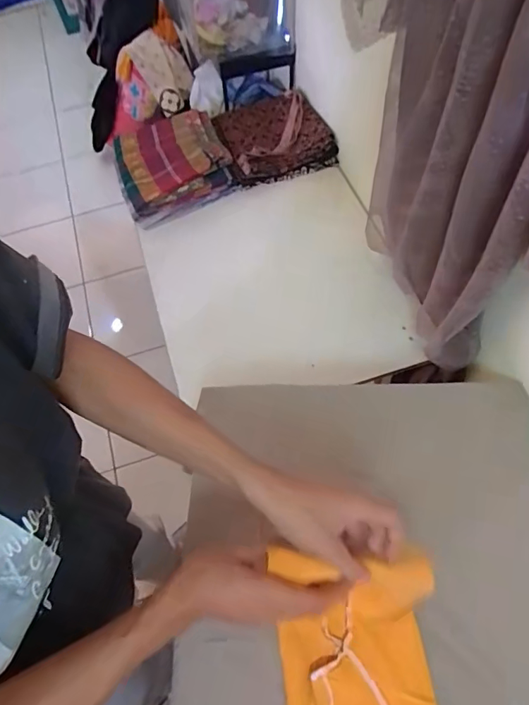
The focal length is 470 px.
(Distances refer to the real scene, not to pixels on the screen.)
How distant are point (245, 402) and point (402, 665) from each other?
378mm

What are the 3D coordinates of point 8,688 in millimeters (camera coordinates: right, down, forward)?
(-202, 265, 368)

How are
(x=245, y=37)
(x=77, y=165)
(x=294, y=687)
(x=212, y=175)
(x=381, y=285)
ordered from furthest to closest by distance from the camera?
(x=77, y=165) > (x=245, y=37) > (x=212, y=175) > (x=381, y=285) > (x=294, y=687)

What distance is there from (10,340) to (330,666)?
18.60 inches

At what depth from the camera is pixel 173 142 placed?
3.530 feet

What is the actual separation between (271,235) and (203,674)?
782 millimetres

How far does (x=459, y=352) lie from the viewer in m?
0.780

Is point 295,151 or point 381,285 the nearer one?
point 381,285

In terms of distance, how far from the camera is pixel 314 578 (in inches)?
17.58

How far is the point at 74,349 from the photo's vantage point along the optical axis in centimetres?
44.5

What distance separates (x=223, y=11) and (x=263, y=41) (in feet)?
0.410

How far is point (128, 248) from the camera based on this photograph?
201.3cm

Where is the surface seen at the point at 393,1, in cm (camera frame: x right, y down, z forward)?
(17.2, -46.6, 62.0)

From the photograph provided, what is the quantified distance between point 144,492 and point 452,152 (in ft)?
4.258

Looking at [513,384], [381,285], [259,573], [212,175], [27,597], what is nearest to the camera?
[27,597]

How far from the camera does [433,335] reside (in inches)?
33.89

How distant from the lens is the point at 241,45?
116.1cm

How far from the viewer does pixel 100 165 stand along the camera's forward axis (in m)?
2.182

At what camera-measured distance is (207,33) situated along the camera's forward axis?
114.3cm

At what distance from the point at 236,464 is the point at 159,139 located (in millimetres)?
910

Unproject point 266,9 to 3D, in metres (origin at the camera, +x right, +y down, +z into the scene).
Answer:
(0.006, -0.842, 1.145)

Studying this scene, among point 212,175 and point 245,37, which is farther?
point 245,37

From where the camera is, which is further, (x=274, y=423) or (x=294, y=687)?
(x=274, y=423)
